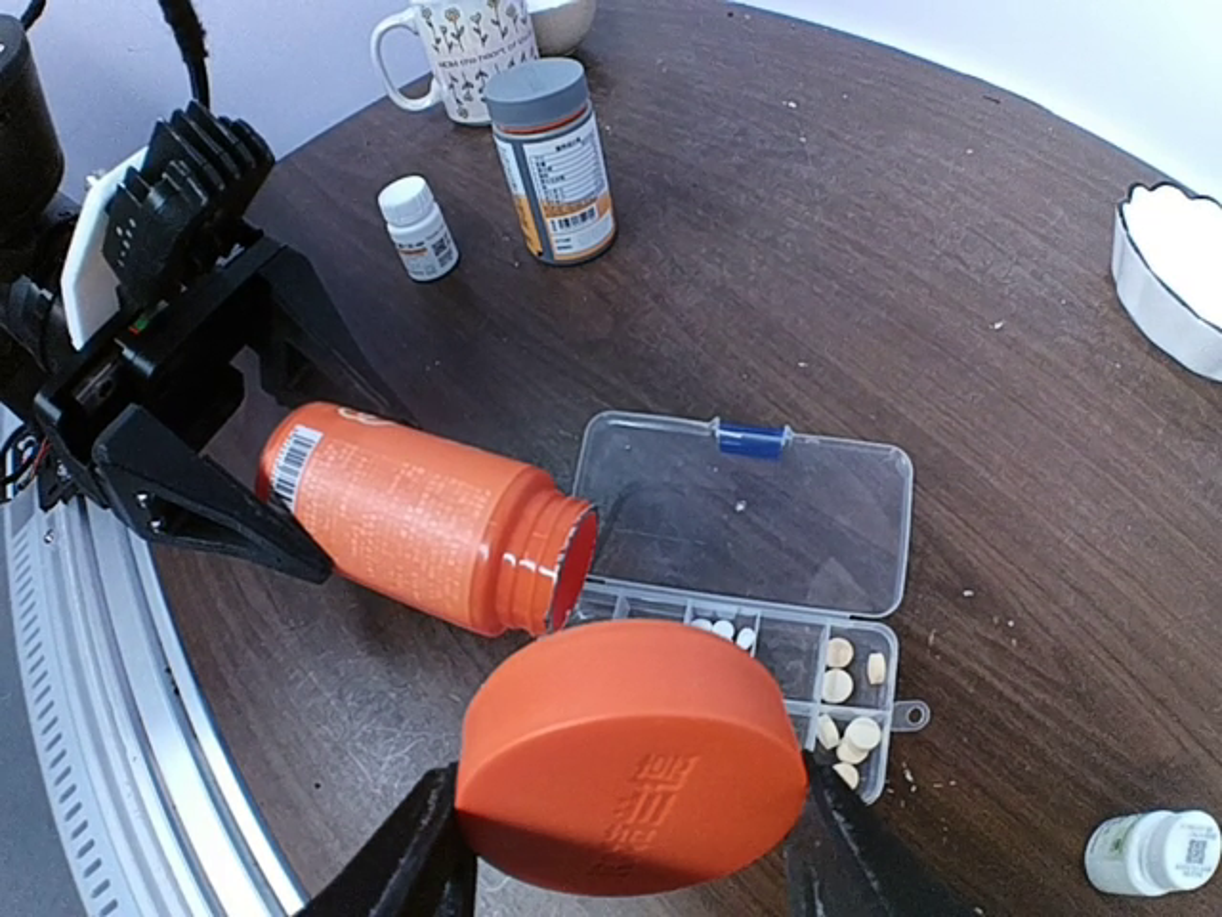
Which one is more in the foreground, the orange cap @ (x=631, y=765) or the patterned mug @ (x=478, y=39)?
The orange cap.

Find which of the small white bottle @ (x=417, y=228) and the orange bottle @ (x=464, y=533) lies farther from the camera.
The small white bottle.

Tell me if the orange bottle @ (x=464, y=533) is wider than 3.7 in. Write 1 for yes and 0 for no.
0

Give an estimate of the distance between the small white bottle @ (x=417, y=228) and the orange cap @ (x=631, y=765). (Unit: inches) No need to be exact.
13 in.

